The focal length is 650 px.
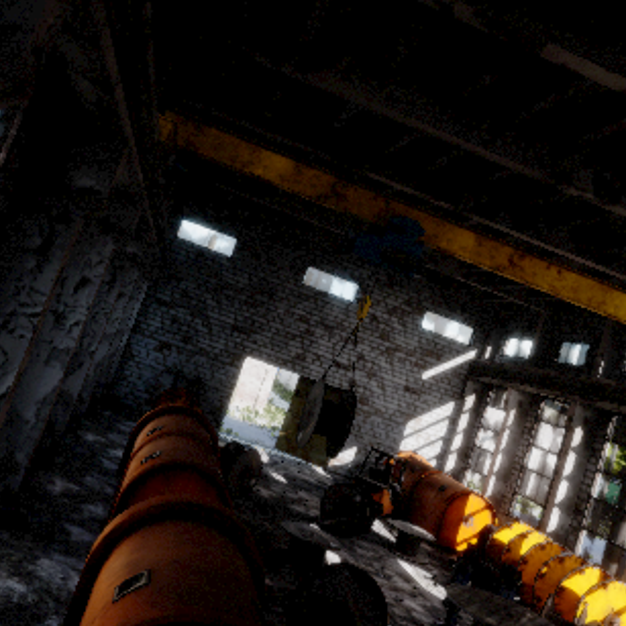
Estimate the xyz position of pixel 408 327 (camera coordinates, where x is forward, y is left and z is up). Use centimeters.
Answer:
(3270, -473, -59)

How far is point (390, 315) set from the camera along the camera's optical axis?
3248 centimetres

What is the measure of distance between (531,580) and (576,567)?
79.1 inches

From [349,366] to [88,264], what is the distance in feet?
69.2

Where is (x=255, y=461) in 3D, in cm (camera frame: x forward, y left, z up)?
(2046, 178, -450)

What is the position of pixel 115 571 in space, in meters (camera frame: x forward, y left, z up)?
(7.71, 2.29, -2.95)

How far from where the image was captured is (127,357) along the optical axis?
29.9 metres

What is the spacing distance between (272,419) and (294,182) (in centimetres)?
3521

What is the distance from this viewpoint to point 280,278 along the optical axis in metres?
31.3

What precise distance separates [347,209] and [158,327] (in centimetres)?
1764

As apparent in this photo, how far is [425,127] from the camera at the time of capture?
1371 centimetres

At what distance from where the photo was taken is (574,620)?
16.3 m

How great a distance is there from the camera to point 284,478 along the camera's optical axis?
26395mm

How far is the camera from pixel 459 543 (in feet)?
78.9

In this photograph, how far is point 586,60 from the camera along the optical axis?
9412 millimetres

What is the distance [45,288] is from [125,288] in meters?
13.3

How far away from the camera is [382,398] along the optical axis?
32421 mm

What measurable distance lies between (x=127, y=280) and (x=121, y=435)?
19.6ft
